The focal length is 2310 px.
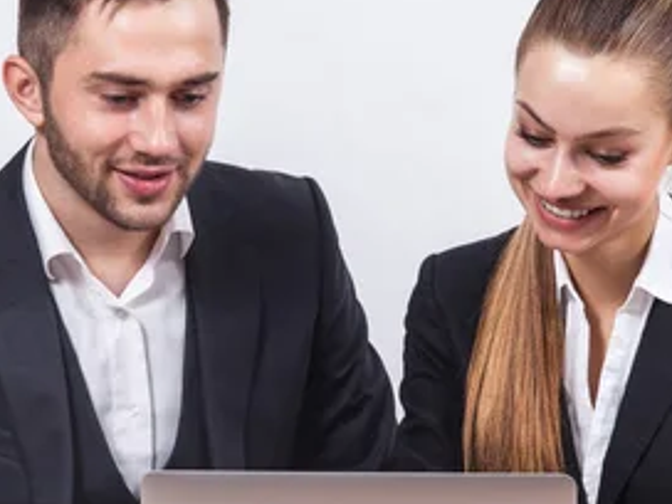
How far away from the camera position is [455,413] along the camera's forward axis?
9.27 feet

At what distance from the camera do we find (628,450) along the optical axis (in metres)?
2.71

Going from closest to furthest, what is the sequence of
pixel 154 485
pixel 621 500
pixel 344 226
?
pixel 154 485 → pixel 621 500 → pixel 344 226

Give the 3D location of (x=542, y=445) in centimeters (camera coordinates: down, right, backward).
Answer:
(23, 24, -272)

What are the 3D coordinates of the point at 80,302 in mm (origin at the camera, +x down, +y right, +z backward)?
(64, -325, -2936)

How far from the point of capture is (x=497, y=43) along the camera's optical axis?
373 cm

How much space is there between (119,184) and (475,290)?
0.46 m

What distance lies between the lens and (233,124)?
375 cm

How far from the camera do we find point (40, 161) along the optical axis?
2.93m

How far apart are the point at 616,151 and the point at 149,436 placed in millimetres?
745

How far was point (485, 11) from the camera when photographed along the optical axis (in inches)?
147

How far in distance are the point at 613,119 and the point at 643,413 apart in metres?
0.37

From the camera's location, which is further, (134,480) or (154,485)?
(134,480)

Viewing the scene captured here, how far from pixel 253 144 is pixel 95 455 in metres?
0.98

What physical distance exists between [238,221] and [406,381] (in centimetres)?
34

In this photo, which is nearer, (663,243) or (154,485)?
(154,485)

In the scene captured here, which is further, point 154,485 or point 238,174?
point 238,174

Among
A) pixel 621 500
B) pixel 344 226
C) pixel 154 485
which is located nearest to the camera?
pixel 154 485

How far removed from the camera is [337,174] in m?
3.75

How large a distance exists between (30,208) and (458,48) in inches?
41.0

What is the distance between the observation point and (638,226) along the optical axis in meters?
2.74

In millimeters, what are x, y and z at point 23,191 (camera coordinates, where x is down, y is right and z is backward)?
(-77, -396, -2929)

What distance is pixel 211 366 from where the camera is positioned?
9.65 feet
